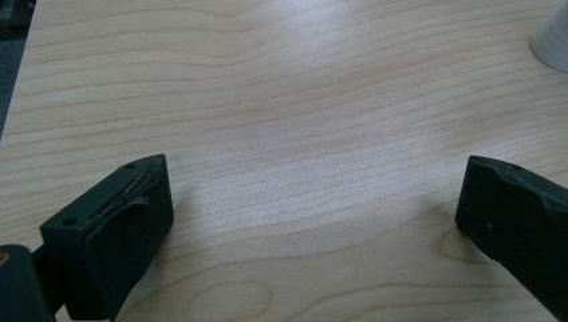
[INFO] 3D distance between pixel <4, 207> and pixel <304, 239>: 0.104m
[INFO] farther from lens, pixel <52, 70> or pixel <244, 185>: pixel <52, 70>
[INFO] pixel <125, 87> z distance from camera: 0.119m
